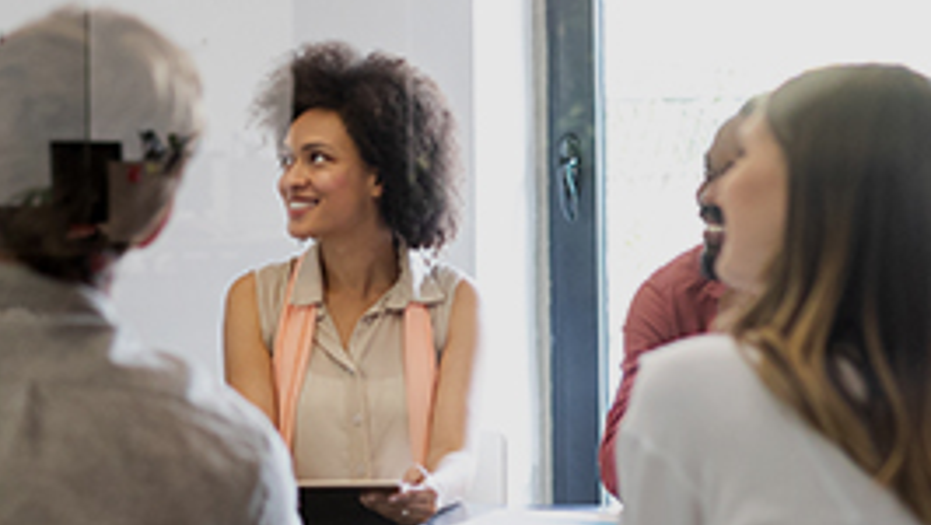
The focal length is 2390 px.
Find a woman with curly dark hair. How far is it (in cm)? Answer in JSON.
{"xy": [362, 285], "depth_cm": 361.4}
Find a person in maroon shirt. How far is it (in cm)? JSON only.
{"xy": [673, 292], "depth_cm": 357.1}
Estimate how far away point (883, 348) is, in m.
2.42
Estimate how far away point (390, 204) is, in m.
3.68
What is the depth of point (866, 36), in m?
3.79
